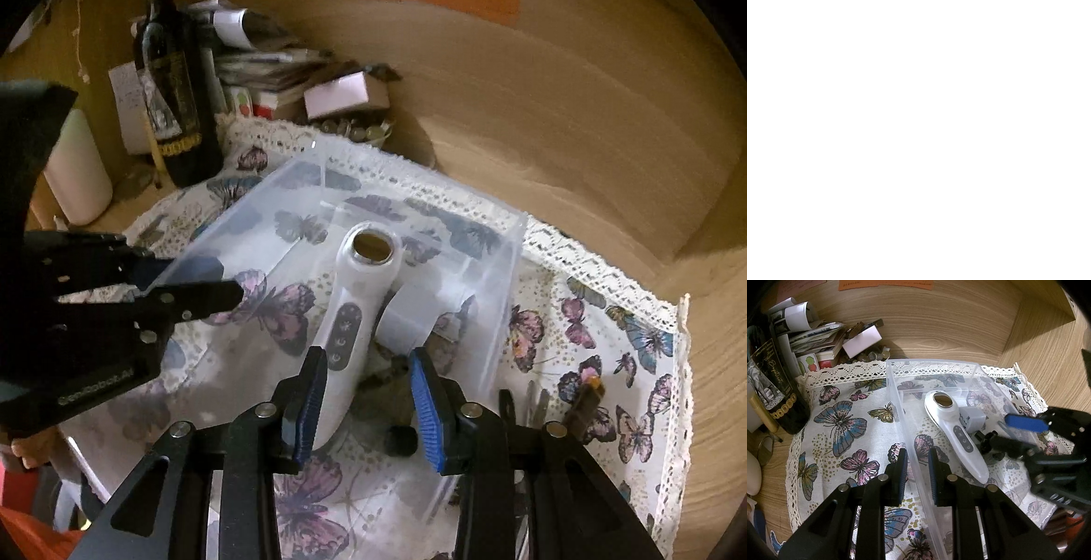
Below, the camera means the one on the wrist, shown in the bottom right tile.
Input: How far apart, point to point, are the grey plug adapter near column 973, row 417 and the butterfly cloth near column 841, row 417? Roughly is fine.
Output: 8 in.
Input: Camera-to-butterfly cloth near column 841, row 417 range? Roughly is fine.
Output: 7 in.
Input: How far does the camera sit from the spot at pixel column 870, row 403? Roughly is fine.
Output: 8 in.
